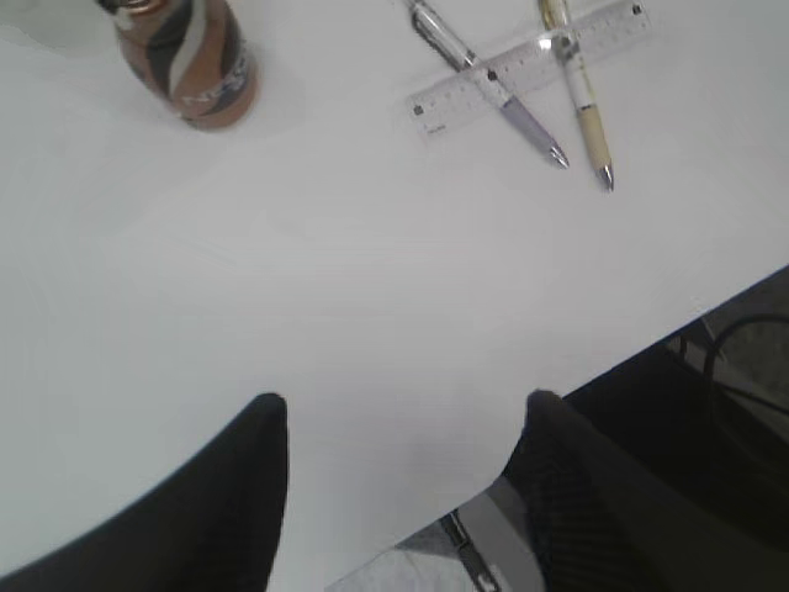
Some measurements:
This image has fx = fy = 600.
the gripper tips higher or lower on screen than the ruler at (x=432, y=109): lower
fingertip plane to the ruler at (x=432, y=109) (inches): 11.2
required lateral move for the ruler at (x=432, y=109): right
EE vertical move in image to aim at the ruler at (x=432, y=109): up
